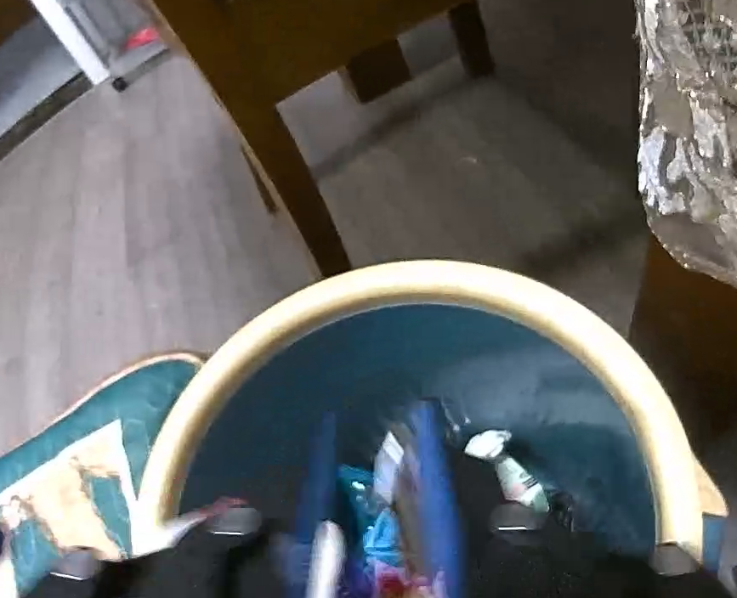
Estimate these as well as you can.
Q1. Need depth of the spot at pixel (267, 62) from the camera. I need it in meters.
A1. Estimated at 0.250 meters.

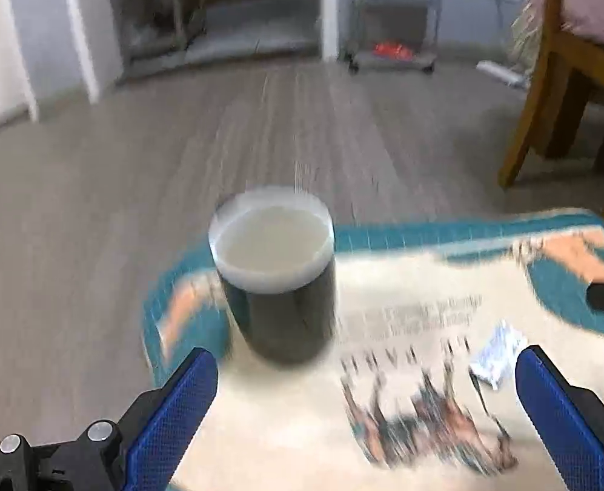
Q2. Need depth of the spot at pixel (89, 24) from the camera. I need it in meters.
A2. Estimated at 1.301 meters.

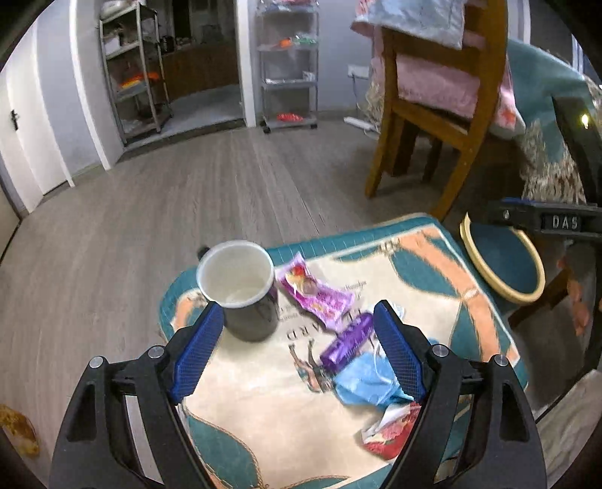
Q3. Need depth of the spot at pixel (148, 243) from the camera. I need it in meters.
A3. Estimated at 0.715 meters.

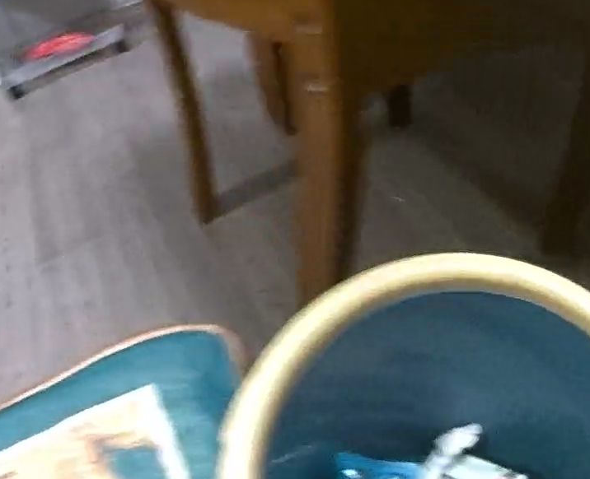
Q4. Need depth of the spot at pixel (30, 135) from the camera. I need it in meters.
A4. Estimated at 1.009 meters.

